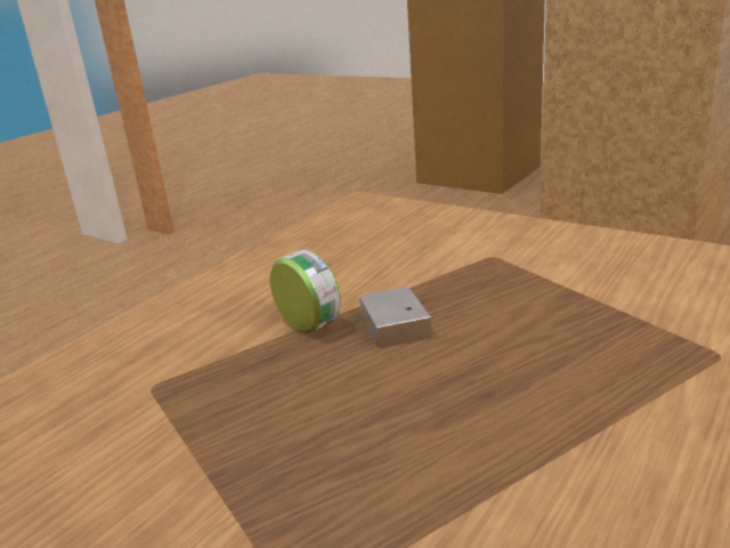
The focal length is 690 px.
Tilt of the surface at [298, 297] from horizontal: 90 degrees
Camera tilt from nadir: 65 degrees
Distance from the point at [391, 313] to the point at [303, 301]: 9.2 cm
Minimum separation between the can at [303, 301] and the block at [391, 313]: 2.7 cm
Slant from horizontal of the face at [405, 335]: 90 degrees
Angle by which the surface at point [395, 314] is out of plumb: 90 degrees
